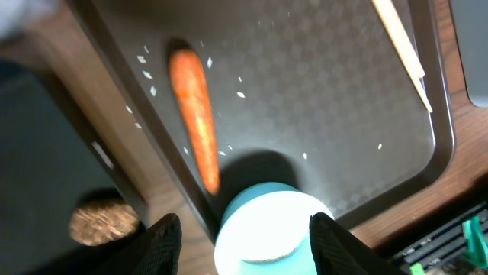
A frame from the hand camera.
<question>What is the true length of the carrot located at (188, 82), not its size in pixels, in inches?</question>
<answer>5 in</answer>
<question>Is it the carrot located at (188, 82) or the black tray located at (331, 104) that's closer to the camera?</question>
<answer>the carrot</answer>
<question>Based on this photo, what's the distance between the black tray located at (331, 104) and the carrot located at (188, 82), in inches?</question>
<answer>6 in</answer>
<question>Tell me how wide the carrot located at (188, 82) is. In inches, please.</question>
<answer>1 in</answer>
